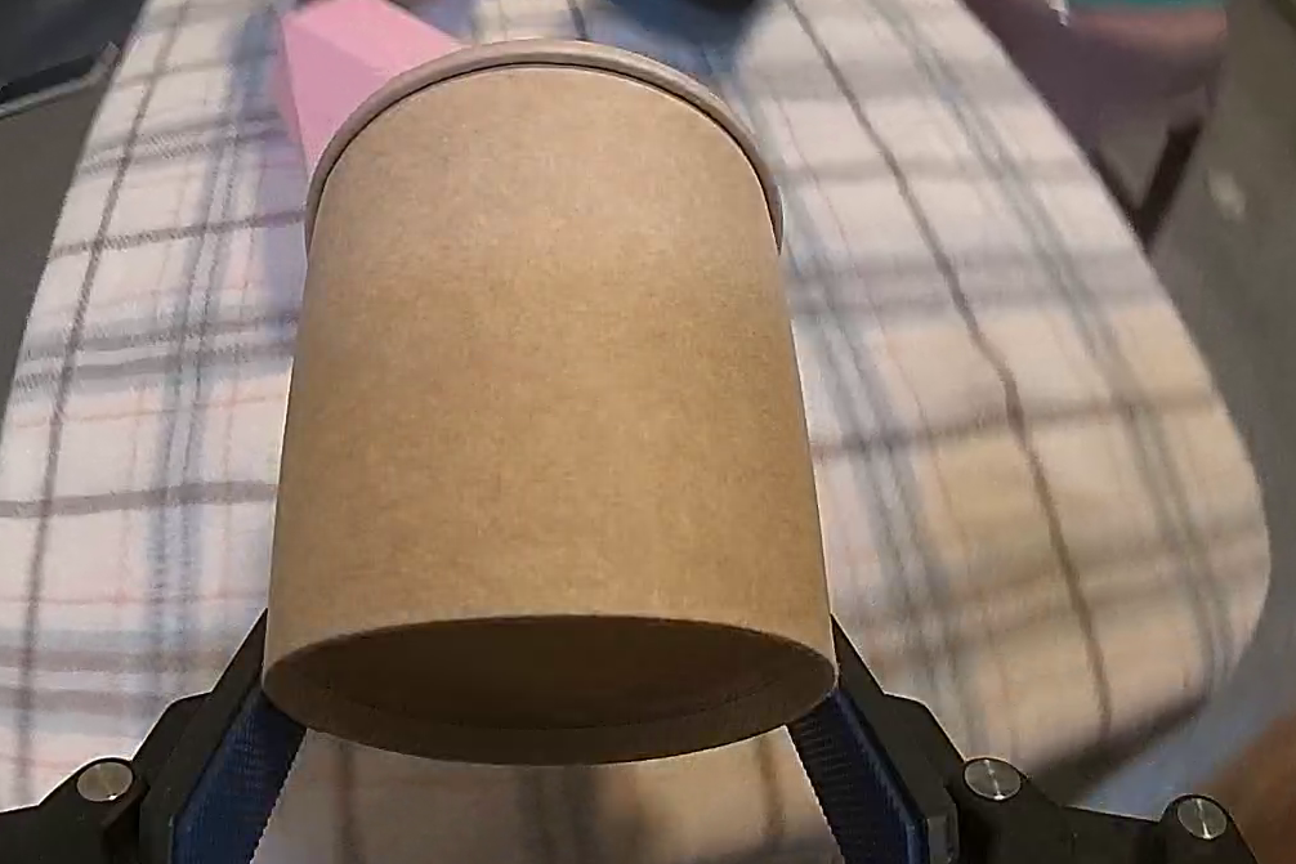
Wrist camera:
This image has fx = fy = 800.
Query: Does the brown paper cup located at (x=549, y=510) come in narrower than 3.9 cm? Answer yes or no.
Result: no
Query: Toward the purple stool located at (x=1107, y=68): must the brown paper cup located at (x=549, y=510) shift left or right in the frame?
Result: right
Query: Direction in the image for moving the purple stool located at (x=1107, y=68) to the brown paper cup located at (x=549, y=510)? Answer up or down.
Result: down
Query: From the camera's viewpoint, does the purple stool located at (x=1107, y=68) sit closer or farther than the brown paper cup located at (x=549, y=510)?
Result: farther
